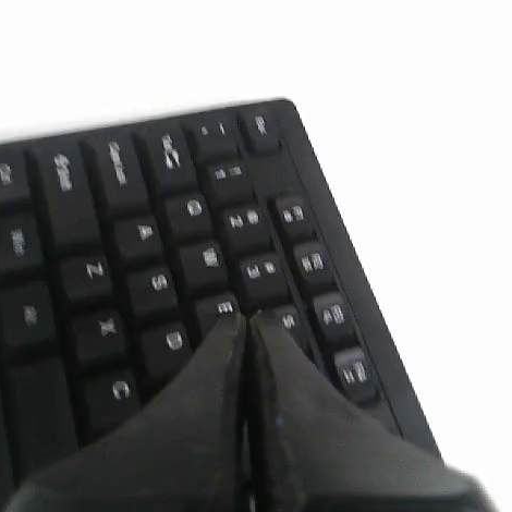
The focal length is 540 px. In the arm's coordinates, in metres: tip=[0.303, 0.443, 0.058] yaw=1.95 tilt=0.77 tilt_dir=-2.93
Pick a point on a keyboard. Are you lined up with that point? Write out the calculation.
Keyboard: pixel (92, 251)
Where the gripper would land if lowered vertically: (205, 404)
Gap right in the image ≈ -0.042 m
Gap up in the image ≈ 0.047 m
Image right, in the arm's axes = (cos(yaw), sin(yaw)) = (cos(1.95), sin(1.95)) = (-0.370, 0.929)
Image up, in the arm's axes = (-sin(yaw), cos(yaw)) = (-0.929, -0.370)
Move = gap right · image right + gap up · image up = -0.042 · (-0.370, 0.929) + 0.047 · (-0.929, -0.370) = (-0.028, -0.056) m
Target = tip + move = (0.303, 0.443) + (-0.028, -0.056) = (0.275, 0.387) m
Length of the move = √((-0.028)² + (-0.056)²) = 0.063 m
Lined up (within 0.02 m)? 0.063 ≥ 0.02, so no
